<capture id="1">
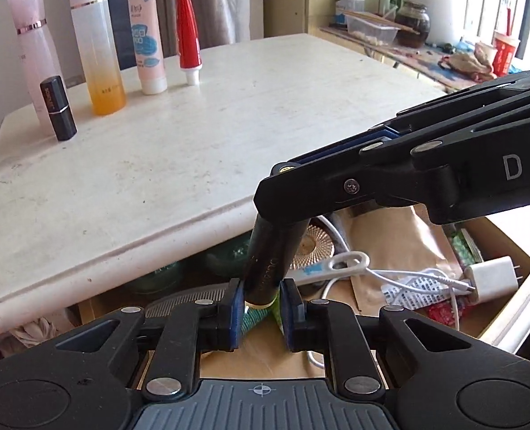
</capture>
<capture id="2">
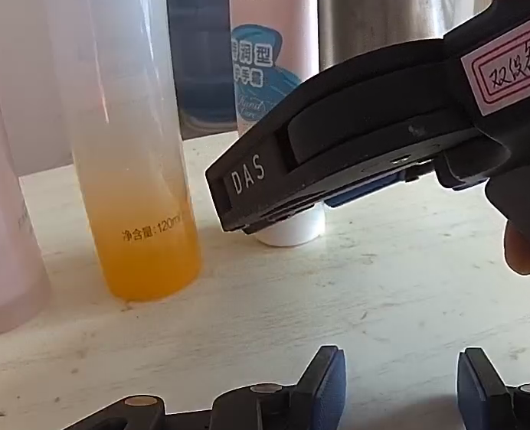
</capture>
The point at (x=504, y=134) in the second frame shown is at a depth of 100 mm.
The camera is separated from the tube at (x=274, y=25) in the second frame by 208 mm.
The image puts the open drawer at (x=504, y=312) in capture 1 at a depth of 205 mm.
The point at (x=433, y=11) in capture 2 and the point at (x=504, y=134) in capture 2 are 641 mm apart.
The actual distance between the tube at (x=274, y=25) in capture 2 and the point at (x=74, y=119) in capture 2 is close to 81 mm.
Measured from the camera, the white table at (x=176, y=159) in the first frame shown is 269 mm away.
